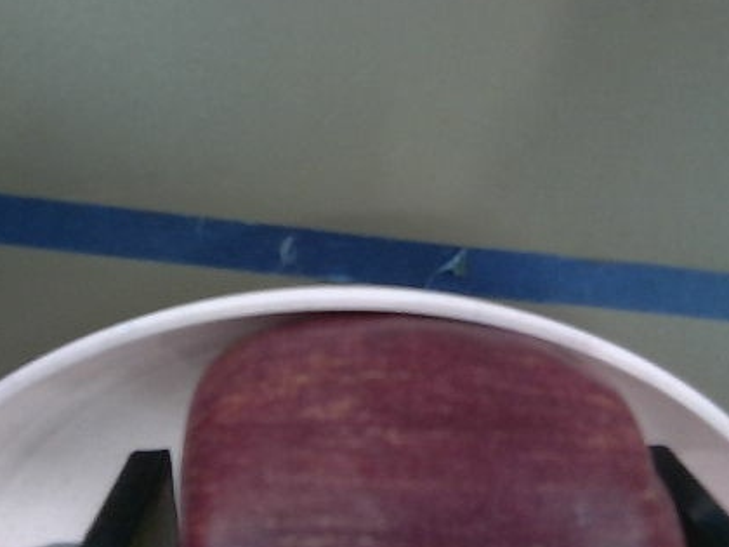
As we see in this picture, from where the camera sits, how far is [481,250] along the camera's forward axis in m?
0.151

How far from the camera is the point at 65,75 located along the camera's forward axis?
136 mm

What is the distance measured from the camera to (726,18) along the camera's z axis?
13.7 cm

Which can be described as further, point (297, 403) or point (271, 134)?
point (271, 134)

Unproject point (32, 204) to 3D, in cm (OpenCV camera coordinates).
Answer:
(-6.0, -1.3, 14.4)

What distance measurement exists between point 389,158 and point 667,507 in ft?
0.234

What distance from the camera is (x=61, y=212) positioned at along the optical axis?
0.476 feet

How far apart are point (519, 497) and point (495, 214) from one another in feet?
0.196

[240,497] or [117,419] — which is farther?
[117,419]

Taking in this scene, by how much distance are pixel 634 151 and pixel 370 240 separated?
49 mm

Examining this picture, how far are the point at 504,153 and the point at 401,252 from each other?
25 millimetres

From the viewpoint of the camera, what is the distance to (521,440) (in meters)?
0.108

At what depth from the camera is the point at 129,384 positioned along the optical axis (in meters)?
0.147

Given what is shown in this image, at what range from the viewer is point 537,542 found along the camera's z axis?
10.1cm

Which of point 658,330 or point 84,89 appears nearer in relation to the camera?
point 84,89

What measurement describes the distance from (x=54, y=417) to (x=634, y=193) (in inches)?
4.45

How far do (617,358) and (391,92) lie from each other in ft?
0.189

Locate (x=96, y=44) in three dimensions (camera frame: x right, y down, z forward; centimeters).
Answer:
(-4.5, -3.8, 13.4)

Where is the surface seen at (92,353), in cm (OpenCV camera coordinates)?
(-4.3, 1.3, 12.6)

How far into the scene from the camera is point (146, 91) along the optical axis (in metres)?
0.137

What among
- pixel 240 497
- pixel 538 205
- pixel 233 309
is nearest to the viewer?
pixel 240 497

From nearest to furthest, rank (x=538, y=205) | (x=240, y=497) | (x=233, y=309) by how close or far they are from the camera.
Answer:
(x=240, y=497)
(x=233, y=309)
(x=538, y=205)

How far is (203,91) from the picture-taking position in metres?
0.138
